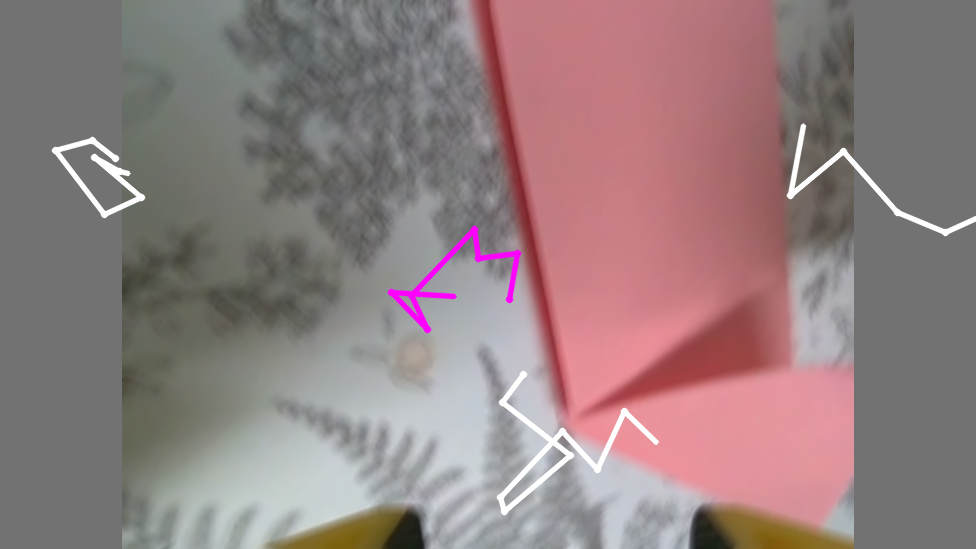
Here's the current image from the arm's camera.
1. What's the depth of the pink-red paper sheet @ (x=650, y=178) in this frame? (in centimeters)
17.2 cm
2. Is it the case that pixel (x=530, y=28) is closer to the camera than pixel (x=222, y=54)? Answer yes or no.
No
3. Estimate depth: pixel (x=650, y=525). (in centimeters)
18.1 cm
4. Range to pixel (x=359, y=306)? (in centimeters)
12.7 cm
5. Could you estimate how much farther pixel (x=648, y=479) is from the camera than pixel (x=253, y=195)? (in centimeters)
6.4 cm
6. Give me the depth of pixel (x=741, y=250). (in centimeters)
19.7 cm
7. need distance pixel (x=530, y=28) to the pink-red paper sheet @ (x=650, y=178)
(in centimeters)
5.1 cm
